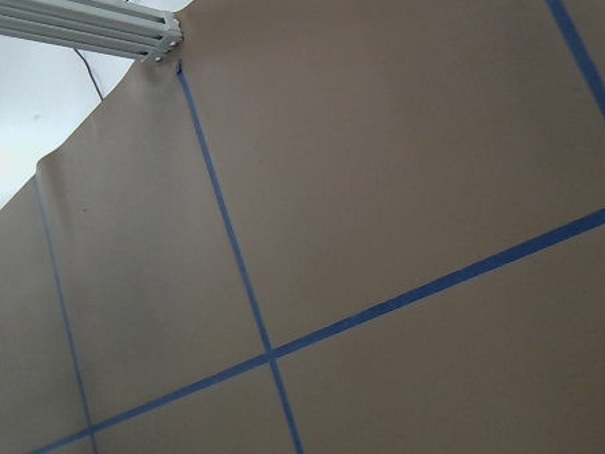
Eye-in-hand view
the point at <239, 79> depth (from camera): 0.680 m
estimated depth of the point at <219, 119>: 0.711 m
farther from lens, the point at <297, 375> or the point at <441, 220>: The point at <297, 375>
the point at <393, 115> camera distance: 0.539 m
